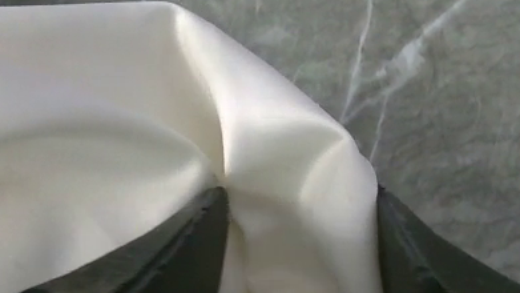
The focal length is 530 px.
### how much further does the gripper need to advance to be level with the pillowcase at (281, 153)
9 mm

